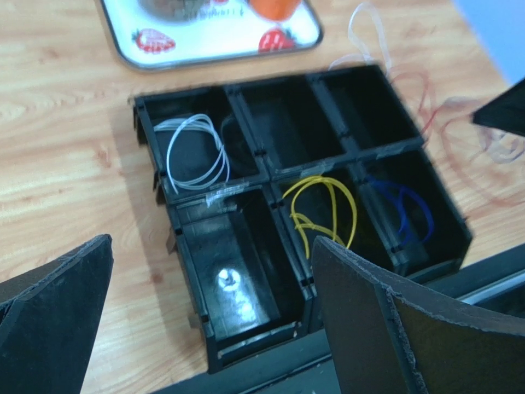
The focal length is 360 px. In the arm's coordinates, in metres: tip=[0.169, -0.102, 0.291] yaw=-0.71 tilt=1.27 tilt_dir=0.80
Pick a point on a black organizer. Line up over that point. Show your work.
Black organizer: pixel (321, 123)
Where the gripper would land: (165, 308)
Offset right in the picture ≈ 0.186 m
Offset up in the picture ≈ 0.234 m
Picture right, in the arm's axes = (cos(yaw), sin(yaw)) = (cos(-0.71), sin(-0.71)) = (0.758, -0.652)
Picture up, in the arm's axes = (-sin(yaw), cos(yaw)) = (0.652, 0.758)
Move = offset right · picture right + offset up · picture up = 0.186 · (0.758, -0.652) + 0.234 · (0.652, 0.758) = (0.294, 0.056) m
New position = tip + move = (0.169, -0.102) + (0.294, 0.056) = (0.463, -0.046) m
Distance to move = √(0.294² + 0.056²) = 0.299 m
Lined up already (within 0.02 m)? 0.299 ≥ 0.02, so no
